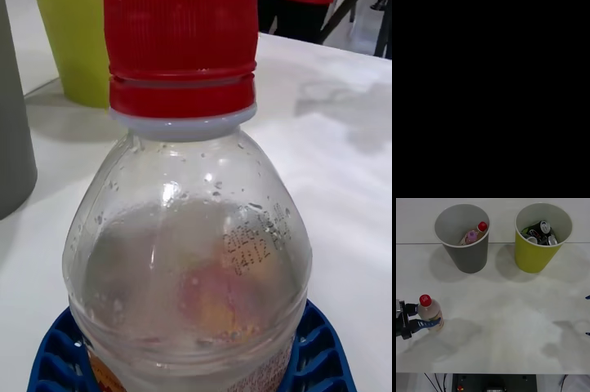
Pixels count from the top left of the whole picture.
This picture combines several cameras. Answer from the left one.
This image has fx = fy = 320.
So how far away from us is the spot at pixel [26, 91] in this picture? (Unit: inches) 20.1 inches, roughly.
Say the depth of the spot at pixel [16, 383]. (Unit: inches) Roughly 8.6 inches from the viewpoint.
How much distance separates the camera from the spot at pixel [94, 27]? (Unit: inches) Close to 15.8 inches.
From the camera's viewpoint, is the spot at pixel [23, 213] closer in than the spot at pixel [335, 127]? Yes.
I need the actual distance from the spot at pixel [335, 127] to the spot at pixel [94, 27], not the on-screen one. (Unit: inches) ~15.3 inches
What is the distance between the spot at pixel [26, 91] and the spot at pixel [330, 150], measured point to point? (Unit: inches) ~19.0 inches
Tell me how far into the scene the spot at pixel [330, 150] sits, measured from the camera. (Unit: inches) It's about 18.2 inches away.
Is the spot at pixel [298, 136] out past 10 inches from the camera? Yes.
